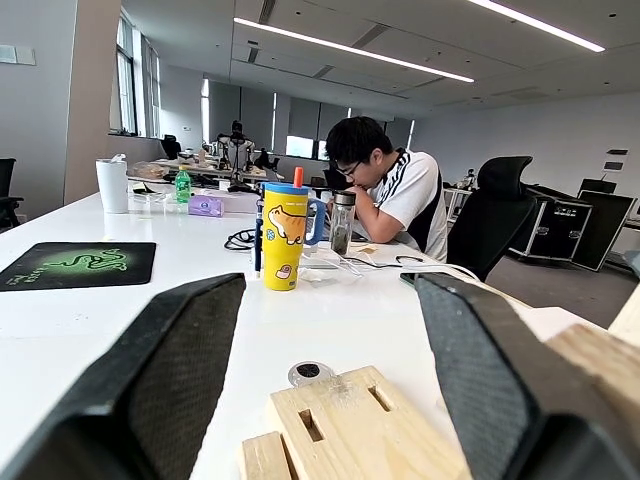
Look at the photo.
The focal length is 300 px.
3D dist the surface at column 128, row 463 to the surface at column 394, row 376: 38.5 centimeters.
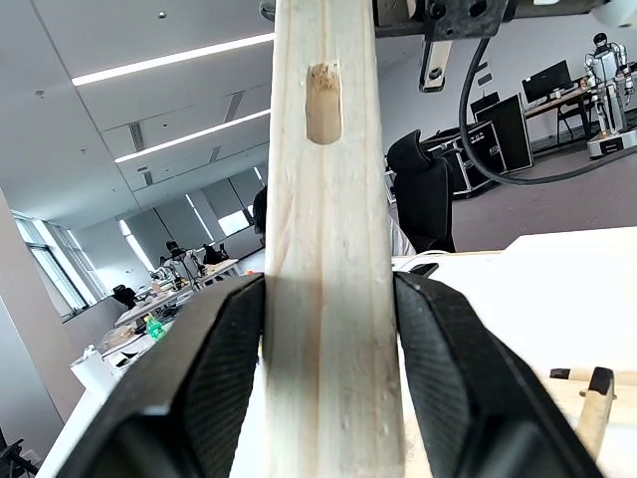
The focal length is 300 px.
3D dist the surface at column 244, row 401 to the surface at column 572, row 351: 46.0 centimeters.
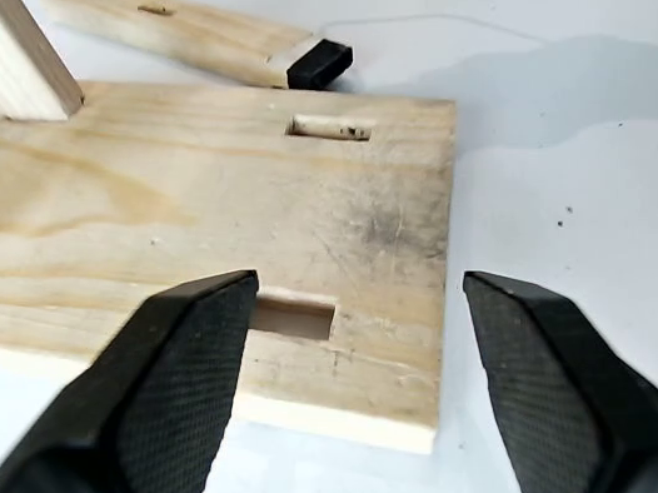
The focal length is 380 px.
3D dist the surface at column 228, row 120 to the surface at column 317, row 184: 6.3 centimeters.
